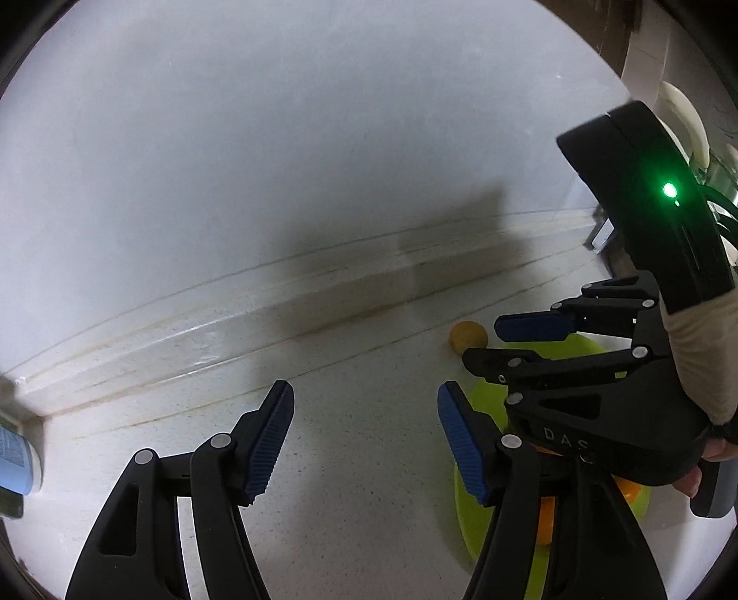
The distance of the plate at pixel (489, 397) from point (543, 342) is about 7.4cm.
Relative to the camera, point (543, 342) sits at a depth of 19.4cm.
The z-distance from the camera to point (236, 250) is 14.0cm.
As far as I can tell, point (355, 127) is 11.3cm from the camera.
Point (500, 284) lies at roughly 25.4cm from the camera.
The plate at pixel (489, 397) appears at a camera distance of 16.6cm.
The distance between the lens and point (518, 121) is 13.7cm.
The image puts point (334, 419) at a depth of 17.1cm.
